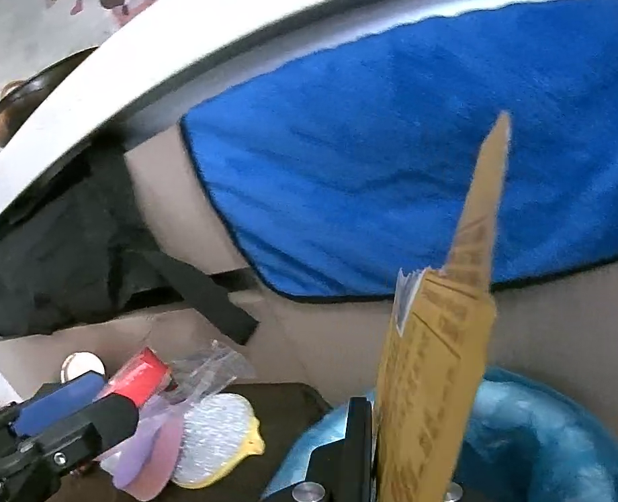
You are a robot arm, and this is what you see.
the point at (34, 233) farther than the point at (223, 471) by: 11.1 centimetres.
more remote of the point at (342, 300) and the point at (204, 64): The point at (342, 300).
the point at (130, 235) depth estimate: 34.3 centimetres.
